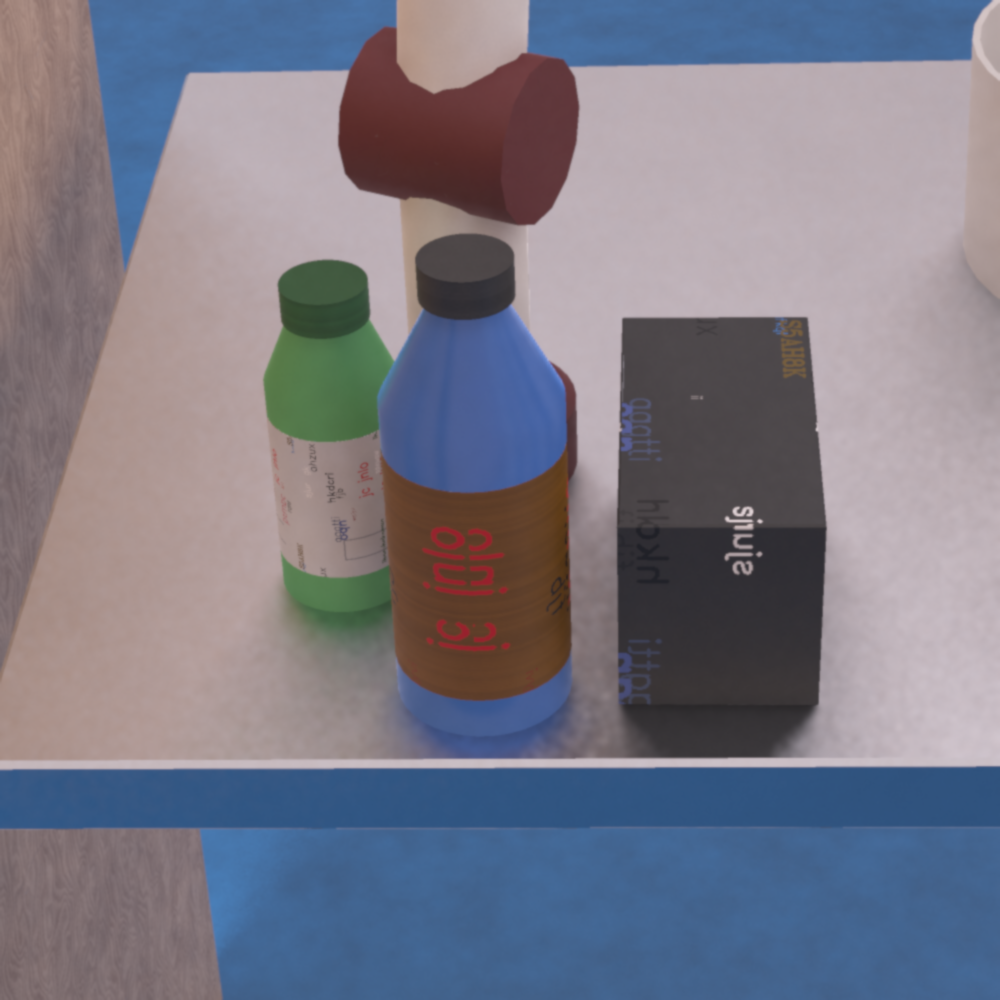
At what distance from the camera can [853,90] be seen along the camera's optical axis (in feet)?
4.024

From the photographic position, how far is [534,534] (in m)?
0.805

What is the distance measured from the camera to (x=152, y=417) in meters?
1.010

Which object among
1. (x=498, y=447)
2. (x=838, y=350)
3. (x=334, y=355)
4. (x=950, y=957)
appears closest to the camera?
(x=498, y=447)

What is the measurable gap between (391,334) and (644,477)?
24.8 centimetres

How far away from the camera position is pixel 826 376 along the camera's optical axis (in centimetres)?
101.7

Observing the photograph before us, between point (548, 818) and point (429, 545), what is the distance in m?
0.106

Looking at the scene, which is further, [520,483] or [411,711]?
[411,711]

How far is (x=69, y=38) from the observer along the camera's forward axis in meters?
1.217

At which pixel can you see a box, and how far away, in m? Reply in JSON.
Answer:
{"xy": [719, 513], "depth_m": 0.815}

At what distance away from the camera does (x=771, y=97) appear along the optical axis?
1223 mm

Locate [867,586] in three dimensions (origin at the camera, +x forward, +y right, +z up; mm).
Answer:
(903, 129, -30)

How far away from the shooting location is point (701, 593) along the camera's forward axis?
0.826 m

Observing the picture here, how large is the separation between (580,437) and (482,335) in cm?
21.7

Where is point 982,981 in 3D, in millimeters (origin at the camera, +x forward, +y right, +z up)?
(1640, 307, -307)

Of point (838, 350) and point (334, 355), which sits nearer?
point (334, 355)

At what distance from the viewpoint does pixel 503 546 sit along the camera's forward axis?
31.53 inches

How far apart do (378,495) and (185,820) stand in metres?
0.128
